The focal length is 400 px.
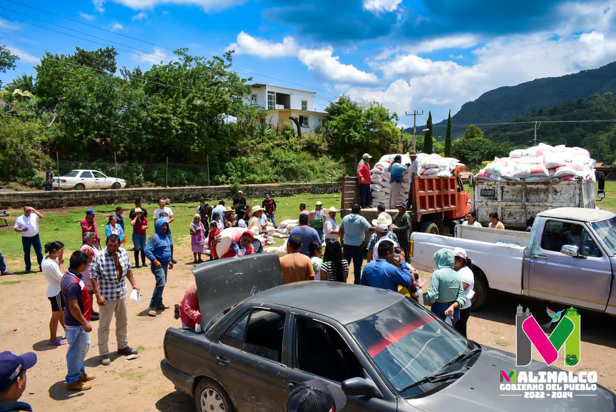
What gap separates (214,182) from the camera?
2694cm

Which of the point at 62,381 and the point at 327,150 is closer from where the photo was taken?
the point at 62,381

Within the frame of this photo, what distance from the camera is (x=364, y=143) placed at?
40.9 meters

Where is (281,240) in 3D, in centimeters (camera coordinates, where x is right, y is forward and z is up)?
(-88, 1354, -115)

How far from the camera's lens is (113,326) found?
6578 millimetres

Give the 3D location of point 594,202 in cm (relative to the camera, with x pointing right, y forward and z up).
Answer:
(827, 1163, 10)

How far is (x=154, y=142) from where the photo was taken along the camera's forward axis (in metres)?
26.1

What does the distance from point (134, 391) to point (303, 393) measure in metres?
3.79

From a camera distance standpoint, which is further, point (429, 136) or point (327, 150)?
point (429, 136)

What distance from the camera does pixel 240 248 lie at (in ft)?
22.4

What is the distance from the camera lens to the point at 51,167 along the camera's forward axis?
21594mm

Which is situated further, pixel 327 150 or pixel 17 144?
pixel 327 150

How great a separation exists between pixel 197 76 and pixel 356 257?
24623mm

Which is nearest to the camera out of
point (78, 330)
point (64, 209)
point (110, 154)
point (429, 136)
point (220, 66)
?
point (78, 330)

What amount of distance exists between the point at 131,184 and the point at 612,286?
23103 mm

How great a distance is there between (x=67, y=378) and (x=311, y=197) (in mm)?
23531

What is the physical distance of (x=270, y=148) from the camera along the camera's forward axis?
111 feet

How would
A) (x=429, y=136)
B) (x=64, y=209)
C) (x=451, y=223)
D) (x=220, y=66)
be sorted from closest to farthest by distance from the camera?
1. (x=451, y=223)
2. (x=64, y=209)
3. (x=220, y=66)
4. (x=429, y=136)

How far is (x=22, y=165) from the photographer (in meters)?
20.8

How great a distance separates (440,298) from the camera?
4.60 m

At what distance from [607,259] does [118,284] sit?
667 cm

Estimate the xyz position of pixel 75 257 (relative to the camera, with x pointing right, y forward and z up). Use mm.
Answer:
(-2660, 4621, -588)

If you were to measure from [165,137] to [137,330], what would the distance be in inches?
834
